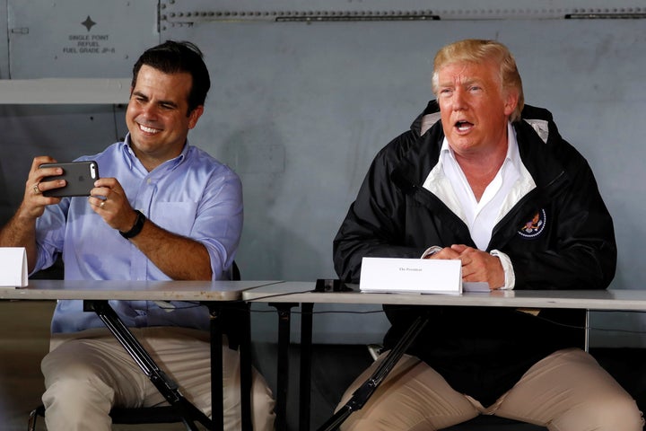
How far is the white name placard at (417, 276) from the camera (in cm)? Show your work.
Edge pixels: (359, 275), (461, 278)
Physical span ~ 28.2 cm
Apparent span = sqrt((461 - 359)**2 + (278 - 275)**2) = 102 px
Focal length ~ 1770 px
Depth = focal length * physical span / apparent span = 1770 * 28.2 / 102 = 489.4 cm
